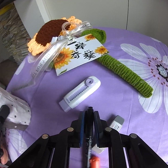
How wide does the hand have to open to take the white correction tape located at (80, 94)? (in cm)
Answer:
I'd estimate 2.5cm.
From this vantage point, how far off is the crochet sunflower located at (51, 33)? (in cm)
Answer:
17.5cm.
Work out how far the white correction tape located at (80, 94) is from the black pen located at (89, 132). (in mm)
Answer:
About 59mm.
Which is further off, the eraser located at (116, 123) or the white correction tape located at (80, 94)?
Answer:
The white correction tape.
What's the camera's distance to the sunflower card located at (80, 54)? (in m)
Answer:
Around 0.151m.
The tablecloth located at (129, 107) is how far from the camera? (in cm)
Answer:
12.4cm, roughly.
